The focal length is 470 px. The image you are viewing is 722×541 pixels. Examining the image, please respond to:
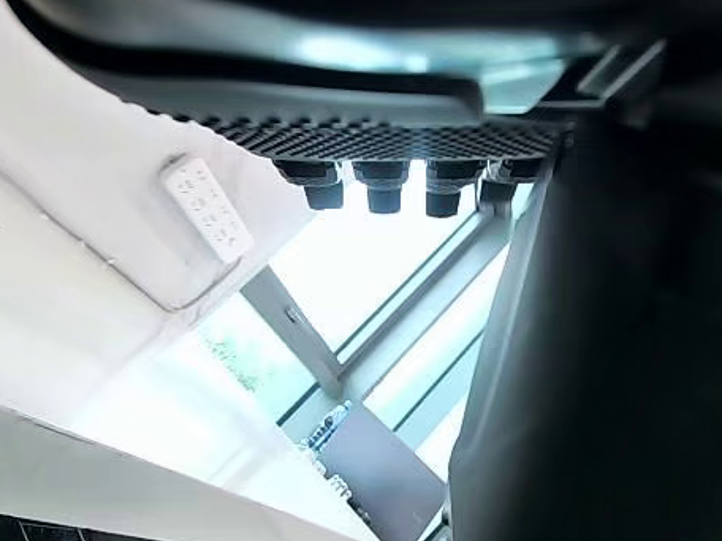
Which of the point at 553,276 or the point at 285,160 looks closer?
the point at 553,276

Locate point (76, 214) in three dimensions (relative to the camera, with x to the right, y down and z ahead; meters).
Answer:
(-0.402, -0.079, 0.714)

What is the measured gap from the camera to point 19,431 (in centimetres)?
18.0

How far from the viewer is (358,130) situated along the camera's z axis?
6.8 centimetres

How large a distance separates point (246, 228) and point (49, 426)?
29.44 inches

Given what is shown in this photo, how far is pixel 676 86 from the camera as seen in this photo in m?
0.046

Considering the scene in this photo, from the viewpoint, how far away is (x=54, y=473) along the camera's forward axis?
19.7 centimetres

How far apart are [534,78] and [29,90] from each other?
719mm

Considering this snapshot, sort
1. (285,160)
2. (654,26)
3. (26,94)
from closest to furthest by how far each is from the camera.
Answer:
1. (654,26)
2. (285,160)
3. (26,94)

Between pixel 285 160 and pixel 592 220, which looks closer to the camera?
pixel 592 220

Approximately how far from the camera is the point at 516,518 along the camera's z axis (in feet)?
0.197

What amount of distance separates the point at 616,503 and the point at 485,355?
0.029 m

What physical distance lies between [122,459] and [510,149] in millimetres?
225

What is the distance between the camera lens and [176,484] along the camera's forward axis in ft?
0.844

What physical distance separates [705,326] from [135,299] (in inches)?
30.25

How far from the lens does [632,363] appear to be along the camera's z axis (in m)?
0.051

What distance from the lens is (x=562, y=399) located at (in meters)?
0.055

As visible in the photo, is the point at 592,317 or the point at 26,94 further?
the point at 26,94

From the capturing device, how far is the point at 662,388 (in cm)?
5.0

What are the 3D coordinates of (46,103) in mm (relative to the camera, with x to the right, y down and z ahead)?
(-386, -205, 625)

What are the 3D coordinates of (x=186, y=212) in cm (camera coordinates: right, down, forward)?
(-29.4, -9.6, 83.2)

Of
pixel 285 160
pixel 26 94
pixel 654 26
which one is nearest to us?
pixel 654 26

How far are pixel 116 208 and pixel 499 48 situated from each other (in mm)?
797
